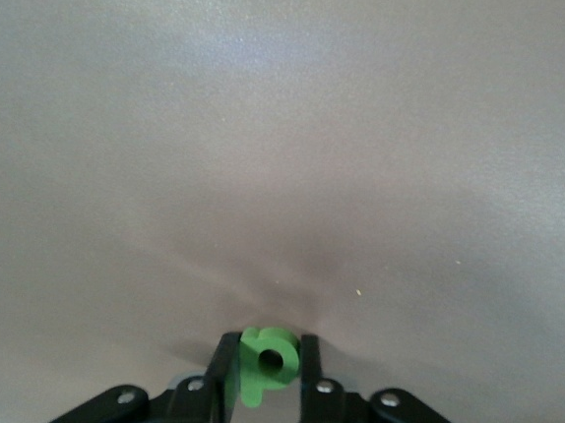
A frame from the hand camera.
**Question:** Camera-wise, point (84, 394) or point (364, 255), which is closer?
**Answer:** Point (364, 255).

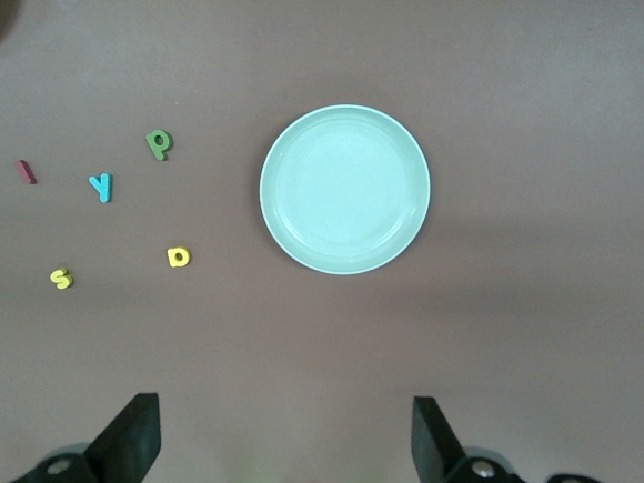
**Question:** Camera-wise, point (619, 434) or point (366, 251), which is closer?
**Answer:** Point (366, 251).

